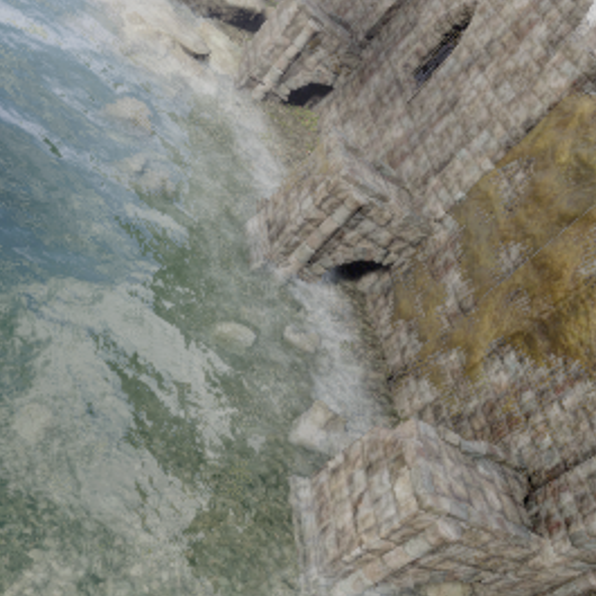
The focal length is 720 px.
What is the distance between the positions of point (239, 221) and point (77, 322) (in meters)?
7.15

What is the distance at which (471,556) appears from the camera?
509 inches

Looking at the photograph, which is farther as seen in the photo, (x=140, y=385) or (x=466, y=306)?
(x=466, y=306)

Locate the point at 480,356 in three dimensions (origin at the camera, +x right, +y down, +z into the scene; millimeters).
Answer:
(4182, 1367, 16295)

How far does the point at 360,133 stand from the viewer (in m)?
24.7

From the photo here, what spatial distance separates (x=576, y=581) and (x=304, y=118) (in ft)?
62.0

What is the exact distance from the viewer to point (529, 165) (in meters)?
17.8

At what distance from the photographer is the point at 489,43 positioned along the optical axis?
69.1ft

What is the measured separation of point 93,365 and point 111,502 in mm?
3205

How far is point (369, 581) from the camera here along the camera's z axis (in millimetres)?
12713

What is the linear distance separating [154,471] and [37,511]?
238 centimetres

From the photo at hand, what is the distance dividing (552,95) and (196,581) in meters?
13.8

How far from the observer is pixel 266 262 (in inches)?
778

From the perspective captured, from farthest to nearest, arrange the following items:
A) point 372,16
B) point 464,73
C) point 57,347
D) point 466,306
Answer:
point 372,16
point 464,73
point 466,306
point 57,347

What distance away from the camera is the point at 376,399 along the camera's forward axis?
1784cm

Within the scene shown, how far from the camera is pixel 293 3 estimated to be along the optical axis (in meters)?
25.7

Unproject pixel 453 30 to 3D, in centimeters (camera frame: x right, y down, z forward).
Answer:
(501, -853, 2355)

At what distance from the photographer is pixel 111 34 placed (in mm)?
24572

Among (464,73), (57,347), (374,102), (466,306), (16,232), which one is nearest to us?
(57,347)

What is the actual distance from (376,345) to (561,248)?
580cm

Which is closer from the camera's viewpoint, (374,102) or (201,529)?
(201,529)

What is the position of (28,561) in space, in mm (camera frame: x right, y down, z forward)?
(-4022, 3950, 10651)

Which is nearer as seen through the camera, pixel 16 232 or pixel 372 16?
pixel 16 232
